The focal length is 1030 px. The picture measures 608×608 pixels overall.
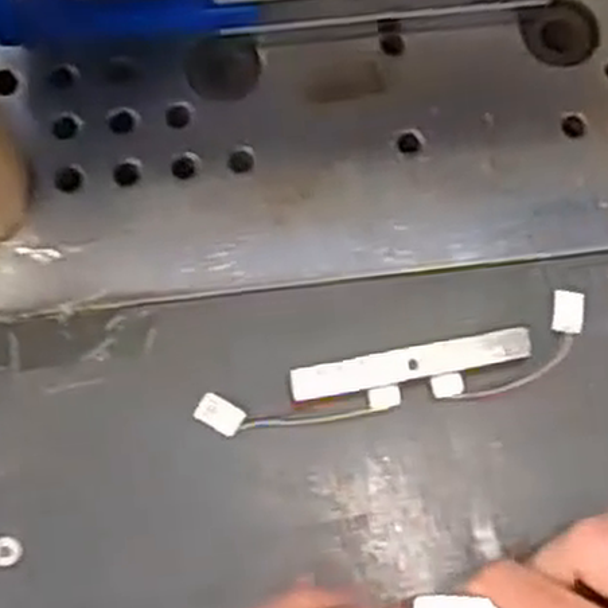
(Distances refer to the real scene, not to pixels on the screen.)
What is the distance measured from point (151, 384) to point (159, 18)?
0.160m

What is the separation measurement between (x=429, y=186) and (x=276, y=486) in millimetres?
148

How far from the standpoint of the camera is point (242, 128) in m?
0.467

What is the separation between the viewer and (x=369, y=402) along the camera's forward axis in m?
0.419

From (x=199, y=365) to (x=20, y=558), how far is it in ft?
0.346

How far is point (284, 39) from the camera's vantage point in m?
0.481

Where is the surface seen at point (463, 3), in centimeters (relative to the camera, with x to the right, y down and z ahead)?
(7.3, -13.7, 48.3)

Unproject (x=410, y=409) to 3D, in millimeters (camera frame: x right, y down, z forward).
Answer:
(44, 43, 419)

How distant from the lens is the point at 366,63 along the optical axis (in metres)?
0.477

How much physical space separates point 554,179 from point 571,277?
1.83 inches

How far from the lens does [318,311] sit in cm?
43.1

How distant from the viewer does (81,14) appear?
0.458 m

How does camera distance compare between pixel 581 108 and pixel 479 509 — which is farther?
pixel 581 108

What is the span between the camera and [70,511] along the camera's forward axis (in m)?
0.414

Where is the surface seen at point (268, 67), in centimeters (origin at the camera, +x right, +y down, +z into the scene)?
(-1.6, -10.6, 47.7)

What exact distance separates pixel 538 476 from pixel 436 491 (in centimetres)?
4.3

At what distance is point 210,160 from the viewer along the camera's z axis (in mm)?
463

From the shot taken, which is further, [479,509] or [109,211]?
[109,211]

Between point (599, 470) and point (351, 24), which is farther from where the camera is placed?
point (351, 24)

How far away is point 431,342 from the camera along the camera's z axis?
0.422 meters

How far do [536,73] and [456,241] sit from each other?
0.092m
